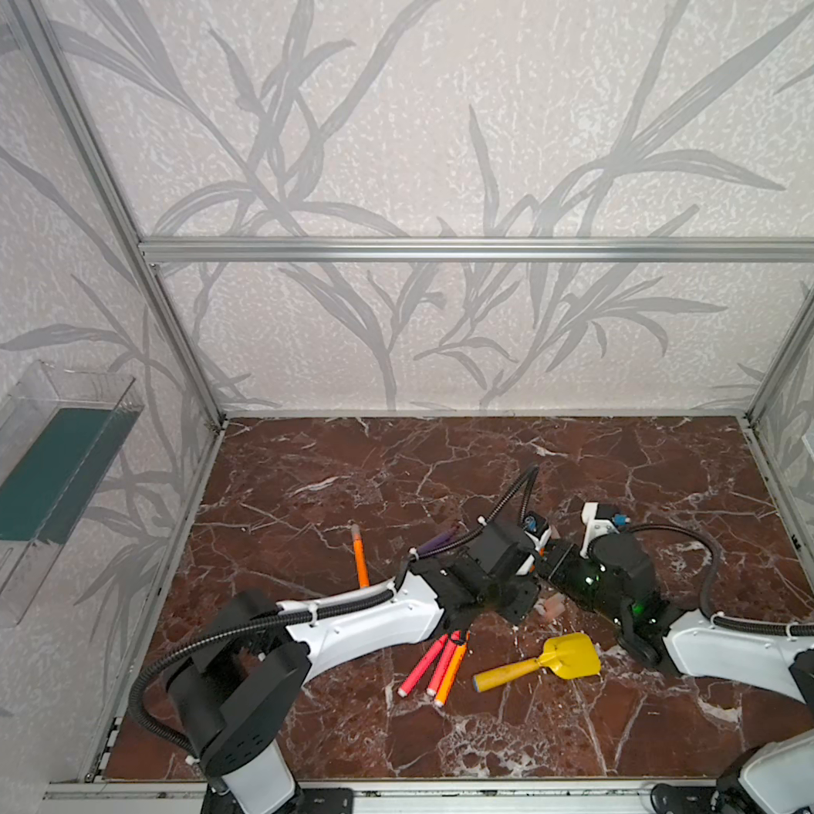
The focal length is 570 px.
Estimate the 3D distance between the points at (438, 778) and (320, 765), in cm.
16.8
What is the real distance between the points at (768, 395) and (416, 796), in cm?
103.0
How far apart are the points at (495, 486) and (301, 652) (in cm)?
70.0
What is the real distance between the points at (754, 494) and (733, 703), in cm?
42.5
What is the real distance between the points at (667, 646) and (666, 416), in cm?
69.7
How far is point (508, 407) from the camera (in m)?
1.27
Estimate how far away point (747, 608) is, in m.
0.96
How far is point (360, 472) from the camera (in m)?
1.15
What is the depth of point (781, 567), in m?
1.01
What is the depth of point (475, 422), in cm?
123.2
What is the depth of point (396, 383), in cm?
122.3
